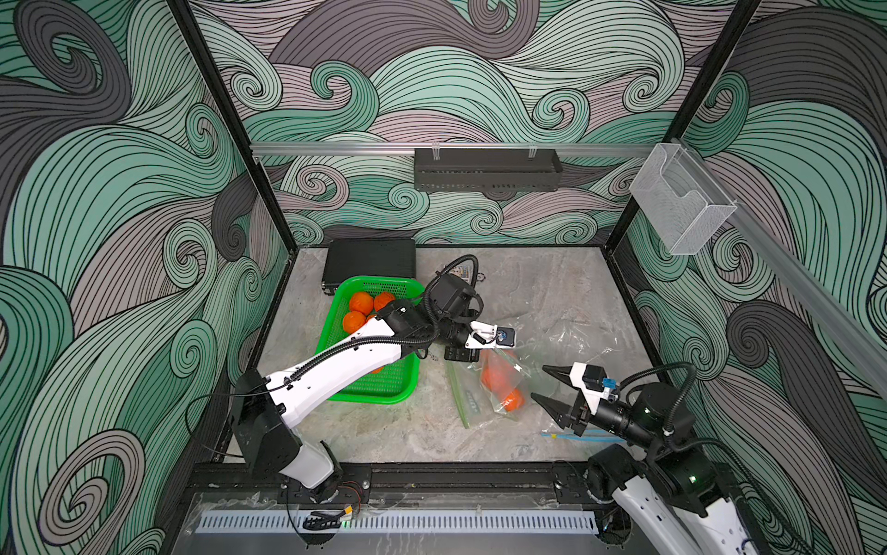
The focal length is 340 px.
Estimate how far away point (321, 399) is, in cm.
45.3
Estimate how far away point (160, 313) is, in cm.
68.2
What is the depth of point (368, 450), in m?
0.799
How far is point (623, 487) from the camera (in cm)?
62.5
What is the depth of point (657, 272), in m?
1.027
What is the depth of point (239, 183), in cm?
96.1
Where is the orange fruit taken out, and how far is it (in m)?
(362, 303), 0.979 m
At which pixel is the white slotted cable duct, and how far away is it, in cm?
(212, 524), 70.4 cm
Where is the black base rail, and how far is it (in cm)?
(489, 483), 76.1 cm
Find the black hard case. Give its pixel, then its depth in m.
(344, 259), 1.122 m
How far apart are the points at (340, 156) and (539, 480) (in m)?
1.009
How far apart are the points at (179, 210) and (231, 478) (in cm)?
60.9
